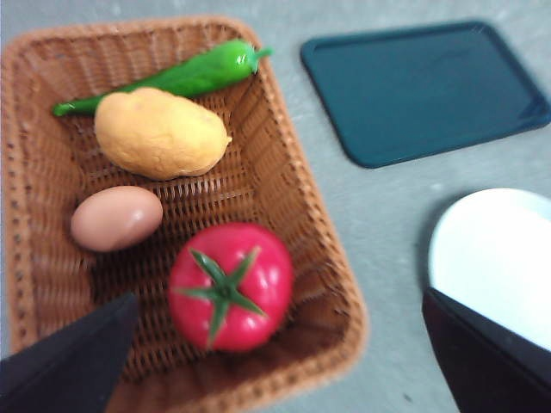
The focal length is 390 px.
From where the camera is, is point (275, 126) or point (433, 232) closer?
point (275, 126)

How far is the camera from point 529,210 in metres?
0.374

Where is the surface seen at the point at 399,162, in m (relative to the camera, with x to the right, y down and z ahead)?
(0.115, -0.044, 0.382)

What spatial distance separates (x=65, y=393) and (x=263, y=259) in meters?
0.148

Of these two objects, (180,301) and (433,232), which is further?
(433,232)

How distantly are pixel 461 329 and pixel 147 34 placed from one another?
319mm

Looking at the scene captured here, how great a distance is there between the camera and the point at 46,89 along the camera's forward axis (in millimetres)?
303

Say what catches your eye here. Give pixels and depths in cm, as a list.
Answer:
- tomato (230, 286): 22.3 cm
- egg (116, 218): 26.2 cm
- wicker basket (318, 214): 27.2 cm

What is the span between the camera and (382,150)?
0.380m

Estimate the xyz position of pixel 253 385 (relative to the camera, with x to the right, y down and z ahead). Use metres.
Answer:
(-0.016, 0.099, 0.218)

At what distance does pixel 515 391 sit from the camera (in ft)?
0.264

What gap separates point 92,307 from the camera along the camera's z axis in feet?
0.879

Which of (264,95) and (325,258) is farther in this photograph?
(264,95)

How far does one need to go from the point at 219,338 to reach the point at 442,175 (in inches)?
10.75

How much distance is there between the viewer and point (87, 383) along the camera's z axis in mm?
97

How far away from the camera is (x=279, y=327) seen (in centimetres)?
28.9

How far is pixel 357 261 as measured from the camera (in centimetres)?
33.1

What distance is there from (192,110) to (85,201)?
0.317 feet
